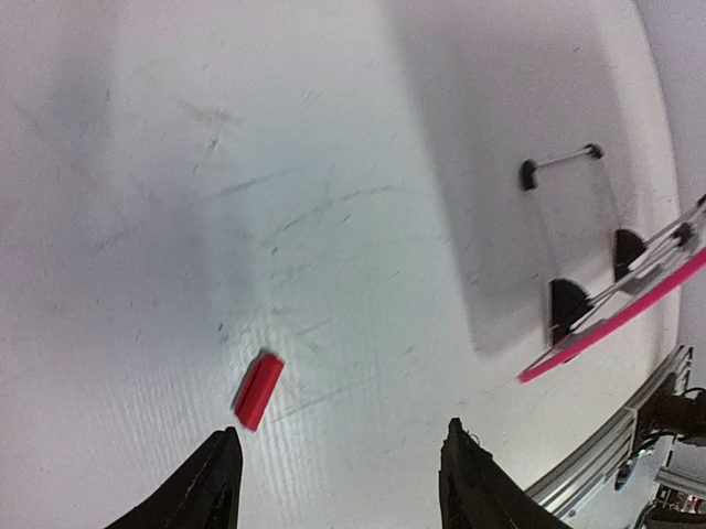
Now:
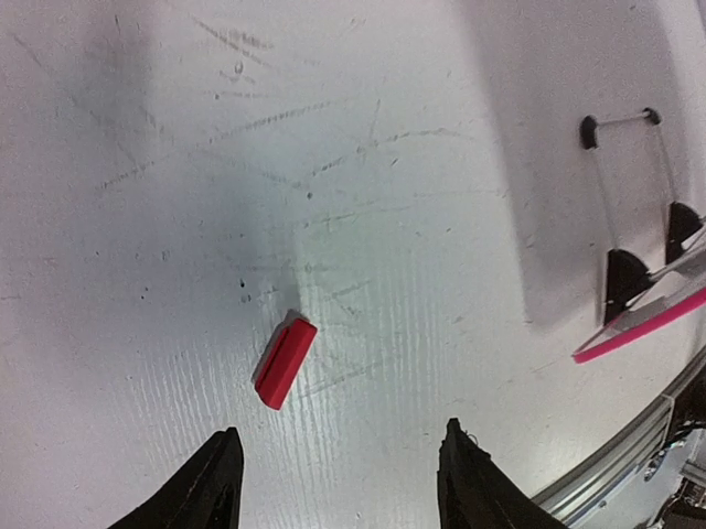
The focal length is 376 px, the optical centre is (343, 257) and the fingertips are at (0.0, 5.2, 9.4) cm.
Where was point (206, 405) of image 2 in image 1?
[193, 429]
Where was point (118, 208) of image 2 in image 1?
[115, 263]
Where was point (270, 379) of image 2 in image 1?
[247, 405]
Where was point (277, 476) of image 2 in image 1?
[256, 492]
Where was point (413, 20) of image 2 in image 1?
[362, 90]
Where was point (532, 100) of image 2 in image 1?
[473, 152]
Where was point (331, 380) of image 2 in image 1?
[299, 406]
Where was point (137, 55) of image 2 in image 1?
[128, 129]
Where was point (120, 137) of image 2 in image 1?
[115, 202]
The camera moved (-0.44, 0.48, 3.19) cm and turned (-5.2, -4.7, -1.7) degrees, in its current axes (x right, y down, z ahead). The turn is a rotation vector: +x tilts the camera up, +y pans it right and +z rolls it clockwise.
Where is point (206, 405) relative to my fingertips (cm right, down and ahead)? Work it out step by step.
Same point in image 1: (193, 429)
Lens distortion: too large to triangulate
Depth ≈ 15.6 cm
Right of the camera ≈ -6.3 cm
Down from the camera ≈ 6.8 cm
Offset = (right, down, depth) − fingertips = (-6.3, 6.8, 15.6) − (0.0, 5.2, 9.4) = (-6.3, 1.6, 6.2) cm
Would the fingertips close on that exact spot? no
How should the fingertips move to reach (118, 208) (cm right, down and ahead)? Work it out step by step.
Same point in image 1: (115, 263)
Lens distortion: too large to triangulate
Depth ≈ 13.4 cm
Right of the camera ≈ -9.2 cm
Down from the camera ≈ -2.0 cm
Offset = (right, down, depth) − fingertips = (-9.2, -2.0, 13.4) − (0.0, 5.2, 9.4) = (-9.2, -7.2, 4.0) cm
Would the fingertips close on that exact spot? no
